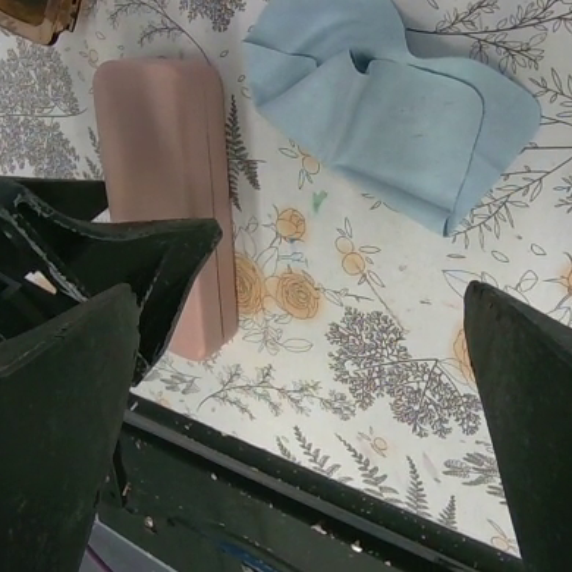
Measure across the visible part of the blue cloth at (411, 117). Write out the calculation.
Physical size ≈ 12.8 cm
Edge pixels: (269, 4), (494, 182)
Size in the image = √((494 - 269)² + (182 - 4)²) = 287 px
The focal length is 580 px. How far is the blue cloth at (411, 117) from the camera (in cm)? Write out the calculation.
Depth = focal length × physical size / size in the image = 580 × 12.8 / 287 = 25.9 cm
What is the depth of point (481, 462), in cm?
27.2
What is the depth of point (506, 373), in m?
0.120
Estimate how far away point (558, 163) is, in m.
0.213
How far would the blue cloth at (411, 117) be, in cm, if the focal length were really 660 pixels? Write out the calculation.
Depth = focal length × physical size / size in the image = 660 × 12.8 / 287 = 29.4 cm
